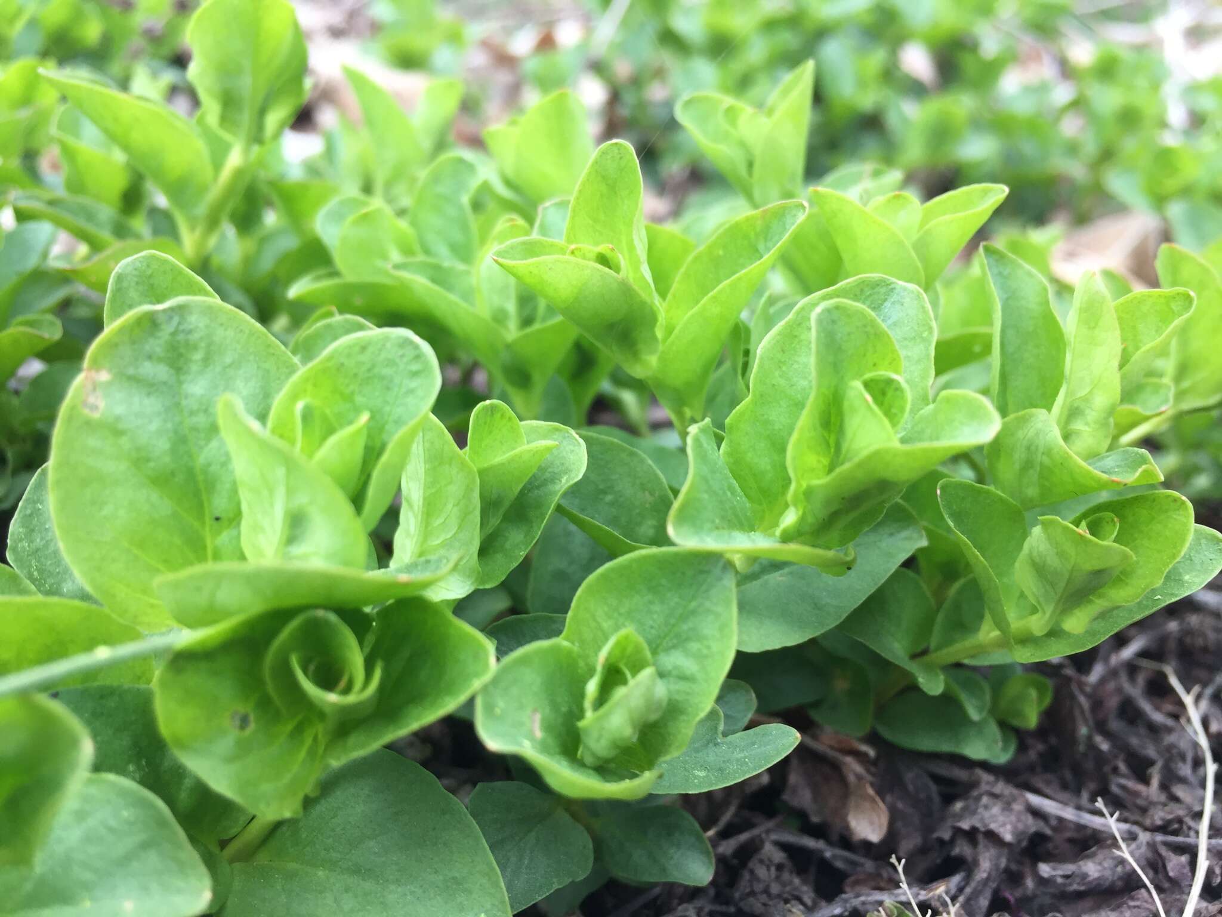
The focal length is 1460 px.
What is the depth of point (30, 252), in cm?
16.9
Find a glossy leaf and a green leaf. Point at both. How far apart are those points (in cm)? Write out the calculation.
Glossy leaf: pixel (156, 448), depth ≈ 11.9 cm
Green leaf: pixel (311, 695), depth ≈ 11.0 cm
Difference in the image plane ≈ 2.4 cm
Depth difference = 11.9 - 11.0 = 0.9 cm
Total distance = √(difference in the image plane² + depth difference²) = √(2.4² + 0.9²) = 2.6 cm
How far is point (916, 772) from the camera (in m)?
0.17
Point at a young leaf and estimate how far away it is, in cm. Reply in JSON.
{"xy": [287, 588], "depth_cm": 10.8}
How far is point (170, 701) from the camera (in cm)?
10.8
